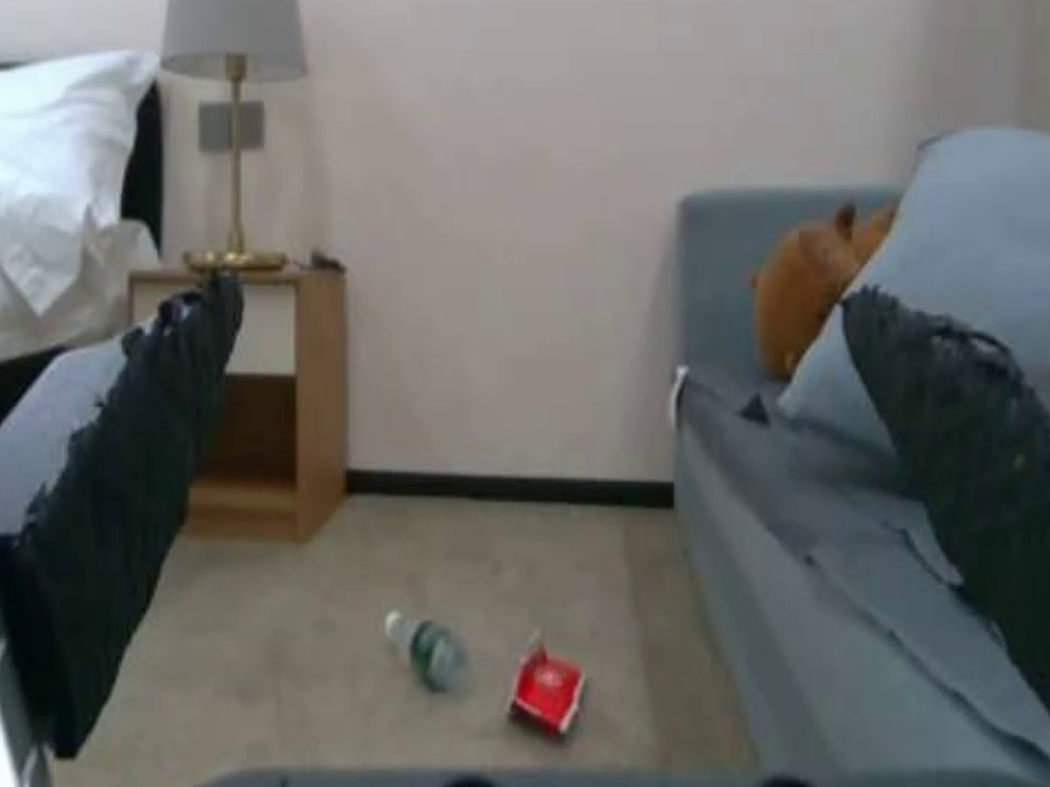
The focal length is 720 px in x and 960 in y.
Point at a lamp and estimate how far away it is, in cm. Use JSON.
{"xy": [233, 12], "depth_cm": 154.5}
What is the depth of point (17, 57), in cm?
197.6
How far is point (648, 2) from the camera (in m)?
1.743
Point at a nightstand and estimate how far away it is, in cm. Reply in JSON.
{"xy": [272, 472], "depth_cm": 168.6}
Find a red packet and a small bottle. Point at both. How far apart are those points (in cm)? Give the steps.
Red packet: pixel (550, 683), depth ≈ 100.4 cm
Small bottle: pixel (431, 646), depth ≈ 104.4 cm
Offset across the image ≈ 17.0 cm
Depth offset = 104.4 - 100.4 = 4.0 cm
Total distance = sqrt(offset across the image^2 + depth offset^2) = sqrt(17.0^2 + 4.0^2) = 17.5 cm
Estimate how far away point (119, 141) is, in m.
1.767
